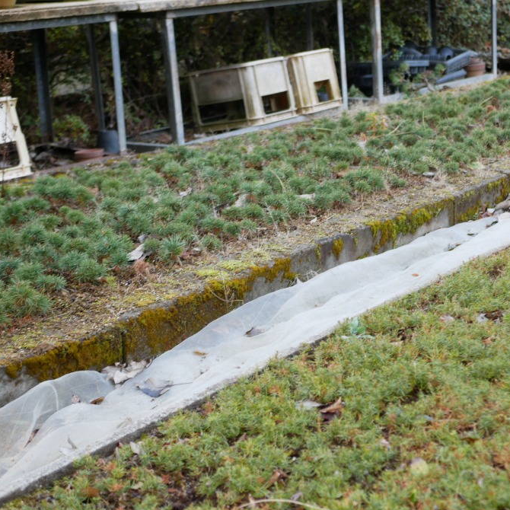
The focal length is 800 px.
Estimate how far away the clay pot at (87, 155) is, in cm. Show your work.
Edge pixels: (74, 156), (104, 151)
Real size ≈ 29.8 cm
Size in the image = √((104 − 74)² + (156 − 151)²) = 30 px
Depth = focal length × real size / size in the image = 800 × 29.8 / 30 = 794.7 cm
